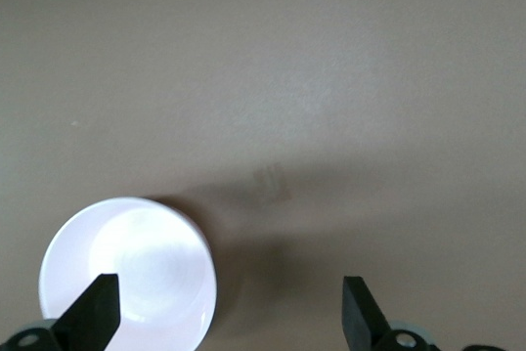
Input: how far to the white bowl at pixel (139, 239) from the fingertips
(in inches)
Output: That's about 5.8 in.
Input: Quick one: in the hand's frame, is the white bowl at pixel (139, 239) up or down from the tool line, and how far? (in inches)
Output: Go 1.0 in down.
